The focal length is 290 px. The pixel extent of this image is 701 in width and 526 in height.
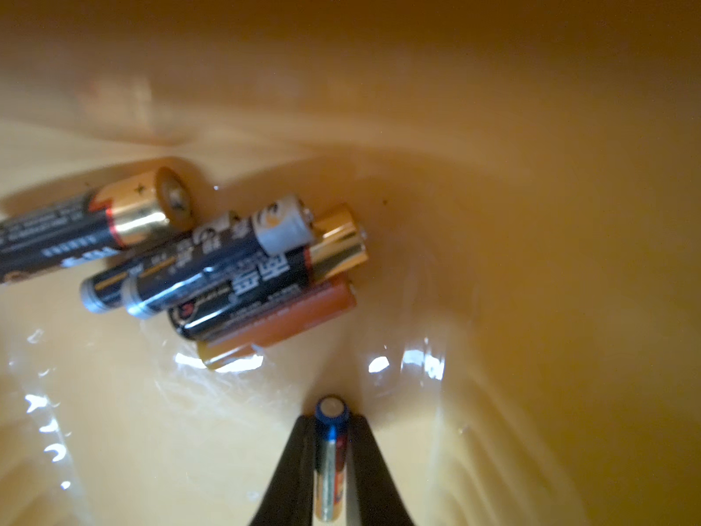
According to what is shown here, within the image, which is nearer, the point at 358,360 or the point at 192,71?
the point at 192,71

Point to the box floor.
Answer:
(543, 273)

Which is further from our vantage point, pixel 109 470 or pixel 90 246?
pixel 109 470

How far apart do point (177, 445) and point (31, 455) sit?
5.1 cm

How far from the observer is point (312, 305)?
6.8 centimetres

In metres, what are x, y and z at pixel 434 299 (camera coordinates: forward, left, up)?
(0.084, -0.023, -0.009)

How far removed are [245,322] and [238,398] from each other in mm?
37

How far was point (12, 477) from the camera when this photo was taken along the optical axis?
90 mm

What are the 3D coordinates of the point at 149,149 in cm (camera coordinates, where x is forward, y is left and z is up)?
(6.4, 4.7, 2.4)

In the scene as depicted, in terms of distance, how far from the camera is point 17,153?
61mm

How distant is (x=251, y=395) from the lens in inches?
3.60

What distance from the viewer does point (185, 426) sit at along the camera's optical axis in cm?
9.4

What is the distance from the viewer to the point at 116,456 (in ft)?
0.32

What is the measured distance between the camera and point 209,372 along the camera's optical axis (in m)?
0.09

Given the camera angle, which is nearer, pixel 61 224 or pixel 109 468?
pixel 61 224

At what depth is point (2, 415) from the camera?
0.275ft

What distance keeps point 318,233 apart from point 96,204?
0.05 m

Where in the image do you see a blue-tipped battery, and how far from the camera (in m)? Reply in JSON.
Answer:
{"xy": [331, 455], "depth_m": 0.089}

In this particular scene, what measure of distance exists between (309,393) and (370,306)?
0.03m
